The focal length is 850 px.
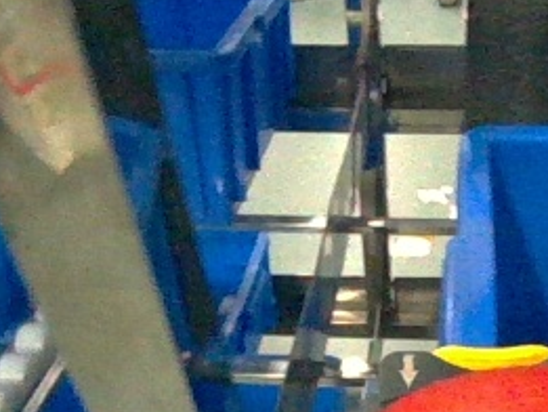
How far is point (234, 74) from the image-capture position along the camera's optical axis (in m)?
0.755

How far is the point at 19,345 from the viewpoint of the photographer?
0.681 m

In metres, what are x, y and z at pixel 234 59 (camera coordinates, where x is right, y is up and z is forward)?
(-0.030, 0.122, 0.733)

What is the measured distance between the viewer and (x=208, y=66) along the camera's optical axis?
0.723 meters

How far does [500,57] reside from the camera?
0.483 meters

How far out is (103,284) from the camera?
0.829ft

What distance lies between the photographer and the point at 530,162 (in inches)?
19.24

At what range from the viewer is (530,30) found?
0.471 metres

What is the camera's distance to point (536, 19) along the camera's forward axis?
1.534ft

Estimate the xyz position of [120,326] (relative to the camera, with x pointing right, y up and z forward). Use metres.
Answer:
(-0.045, -0.037, 0.264)

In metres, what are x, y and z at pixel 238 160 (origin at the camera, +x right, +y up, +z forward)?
(-0.030, 0.042, 0.811)

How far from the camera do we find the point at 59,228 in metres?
0.240
